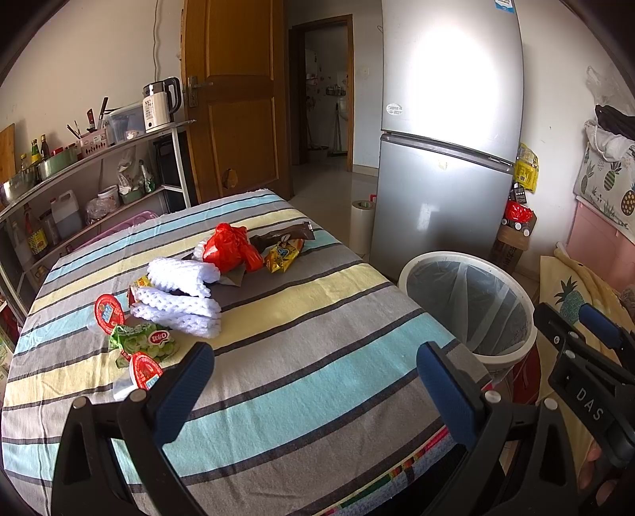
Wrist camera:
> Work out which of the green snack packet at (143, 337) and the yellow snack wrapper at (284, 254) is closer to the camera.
Closer: the green snack packet
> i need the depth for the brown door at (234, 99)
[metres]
1.091 m from the camera.
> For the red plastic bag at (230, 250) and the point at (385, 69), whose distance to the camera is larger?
The point at (385, 69), by depth.
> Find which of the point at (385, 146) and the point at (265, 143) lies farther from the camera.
The point at (265, 143) sits farther back.
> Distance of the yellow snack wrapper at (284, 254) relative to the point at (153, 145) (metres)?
About 1.410 m.
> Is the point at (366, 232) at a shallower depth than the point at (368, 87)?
yep
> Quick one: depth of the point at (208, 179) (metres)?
It's 1.208 m away.
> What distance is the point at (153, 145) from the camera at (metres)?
Estimated at 1.072 m.
